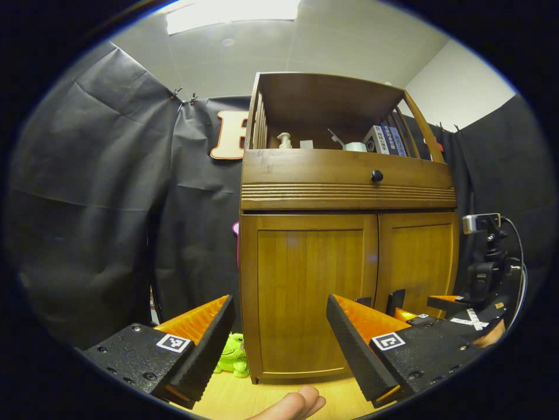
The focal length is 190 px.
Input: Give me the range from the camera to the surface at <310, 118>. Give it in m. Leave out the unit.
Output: 0.697
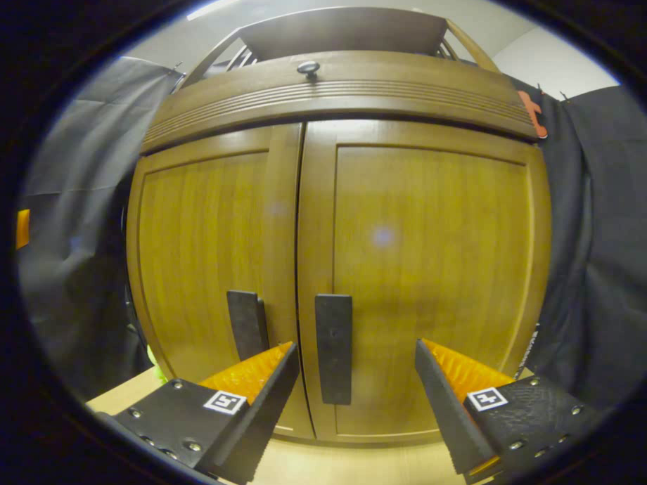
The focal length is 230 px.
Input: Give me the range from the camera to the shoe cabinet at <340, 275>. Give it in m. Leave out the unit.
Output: 0.208
